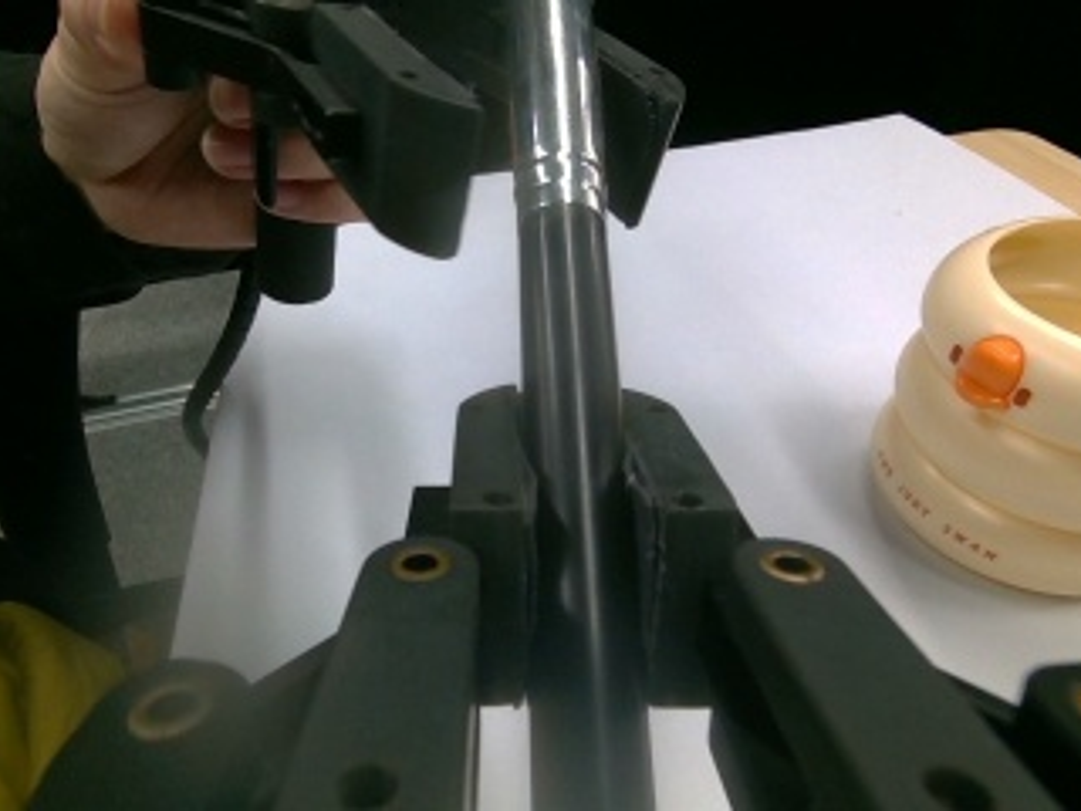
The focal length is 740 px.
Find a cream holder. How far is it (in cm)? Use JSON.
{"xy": [1042, 454], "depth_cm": 21.8}
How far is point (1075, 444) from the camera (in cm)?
20.7
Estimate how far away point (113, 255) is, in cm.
29.4
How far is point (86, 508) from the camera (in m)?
0.508
